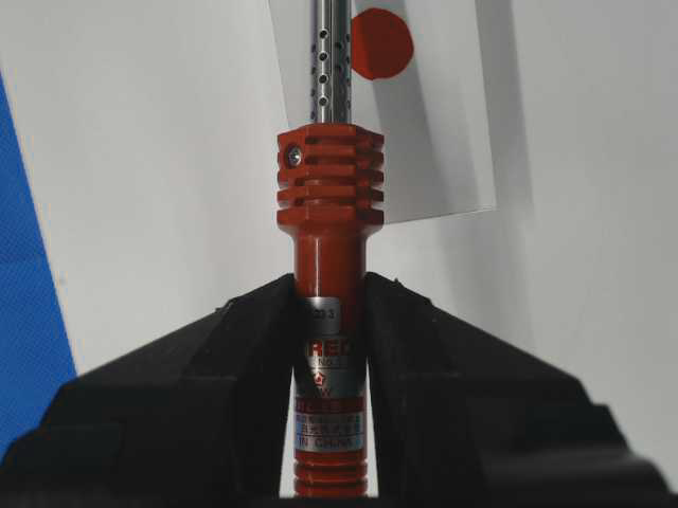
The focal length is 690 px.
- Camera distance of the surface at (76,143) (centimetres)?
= 21.2
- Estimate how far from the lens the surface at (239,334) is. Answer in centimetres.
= 10.6
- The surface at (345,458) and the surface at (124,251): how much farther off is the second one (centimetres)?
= 7.2
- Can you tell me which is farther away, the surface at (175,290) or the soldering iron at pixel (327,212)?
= surface at (175,290)
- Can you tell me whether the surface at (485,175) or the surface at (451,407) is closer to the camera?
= surface at (451,407)
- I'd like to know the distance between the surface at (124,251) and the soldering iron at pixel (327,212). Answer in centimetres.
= 9.6
